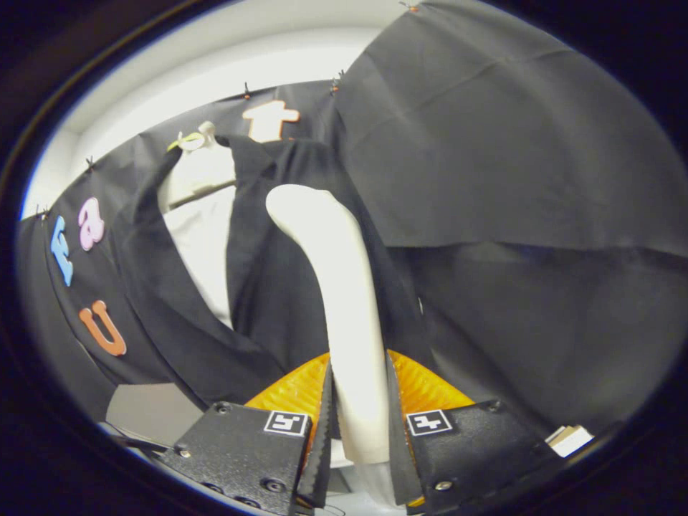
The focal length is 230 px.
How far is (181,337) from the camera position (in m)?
0.243

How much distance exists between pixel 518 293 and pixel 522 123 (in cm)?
37.6

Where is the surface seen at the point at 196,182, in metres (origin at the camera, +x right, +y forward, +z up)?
(-0.218, 0.266, 0.126)

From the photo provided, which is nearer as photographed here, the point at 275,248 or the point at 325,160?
the point at 275,248

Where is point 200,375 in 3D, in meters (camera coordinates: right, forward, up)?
(-0.223, 0.250, -0.198)

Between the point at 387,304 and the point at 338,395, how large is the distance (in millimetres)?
254

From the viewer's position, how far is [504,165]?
0.984 ft

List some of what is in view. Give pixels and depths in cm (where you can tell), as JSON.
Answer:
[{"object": "white shirt", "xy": [207, 244], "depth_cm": 26.7}, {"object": "white garment steamer", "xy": [336, 287], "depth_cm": 12.6}, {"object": "hanger", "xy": [193, 140]}, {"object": "black jacket", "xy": [271, 287], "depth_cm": 28.2}]

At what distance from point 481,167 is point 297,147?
1.087ft

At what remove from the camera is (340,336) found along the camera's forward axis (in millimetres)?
117

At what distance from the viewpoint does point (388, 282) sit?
0.348 m

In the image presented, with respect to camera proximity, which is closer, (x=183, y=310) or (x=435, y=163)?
(x=183, y=310)

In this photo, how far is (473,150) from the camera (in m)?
0.345

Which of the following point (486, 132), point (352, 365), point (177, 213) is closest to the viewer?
point (352, 365)

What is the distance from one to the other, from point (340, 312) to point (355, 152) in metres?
0.752

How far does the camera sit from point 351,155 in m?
0.751

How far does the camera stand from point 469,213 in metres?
0.411

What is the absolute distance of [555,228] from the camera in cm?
24.7
